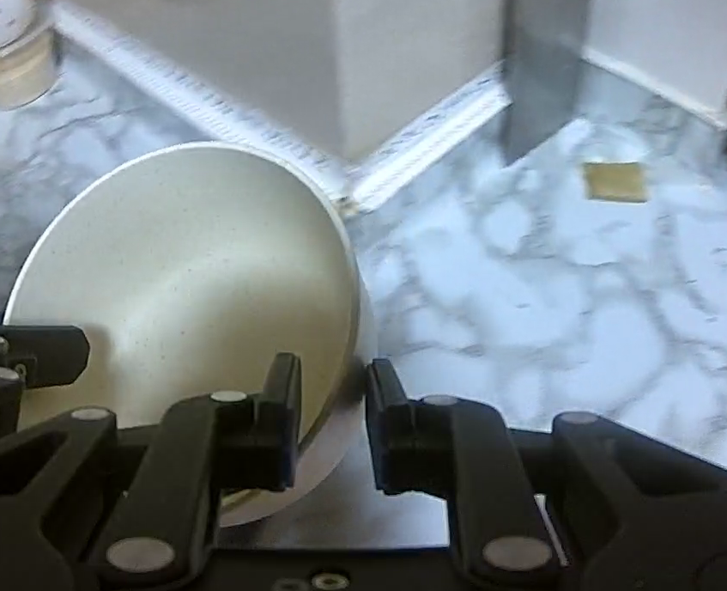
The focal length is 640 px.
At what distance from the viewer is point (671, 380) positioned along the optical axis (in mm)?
349

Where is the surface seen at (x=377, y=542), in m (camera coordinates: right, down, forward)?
(0.008, 0.124, 0.304)

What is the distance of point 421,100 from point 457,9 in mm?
60

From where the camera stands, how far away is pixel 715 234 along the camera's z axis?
0.415m

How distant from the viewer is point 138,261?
0.196 metres

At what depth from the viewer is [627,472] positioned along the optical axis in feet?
0.263

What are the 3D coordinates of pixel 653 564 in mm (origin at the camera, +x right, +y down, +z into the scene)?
(29, 28, 56)

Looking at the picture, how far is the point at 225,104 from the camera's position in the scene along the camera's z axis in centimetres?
41.8

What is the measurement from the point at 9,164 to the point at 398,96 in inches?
14.03

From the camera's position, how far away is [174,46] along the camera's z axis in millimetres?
418

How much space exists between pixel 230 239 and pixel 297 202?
3.1 cm

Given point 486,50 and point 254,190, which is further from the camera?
point 486,50

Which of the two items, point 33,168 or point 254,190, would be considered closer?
point 254,190

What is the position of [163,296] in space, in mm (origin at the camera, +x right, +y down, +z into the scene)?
(-65, 1, 201)

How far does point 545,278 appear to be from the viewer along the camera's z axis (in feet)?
1.306

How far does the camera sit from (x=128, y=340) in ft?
0.653

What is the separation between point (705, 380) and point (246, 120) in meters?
0.338

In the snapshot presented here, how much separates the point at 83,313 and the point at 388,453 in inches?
5.14

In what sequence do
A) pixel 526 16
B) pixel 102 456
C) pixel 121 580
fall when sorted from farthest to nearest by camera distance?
1. pixel 526 16
2. pixel 102 456
3. pixel 121 580

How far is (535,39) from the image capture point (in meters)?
0.394

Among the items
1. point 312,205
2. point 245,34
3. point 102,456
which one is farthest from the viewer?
point 245,34

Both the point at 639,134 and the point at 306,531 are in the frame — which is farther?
the point at 639,134

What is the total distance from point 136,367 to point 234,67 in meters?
0.245
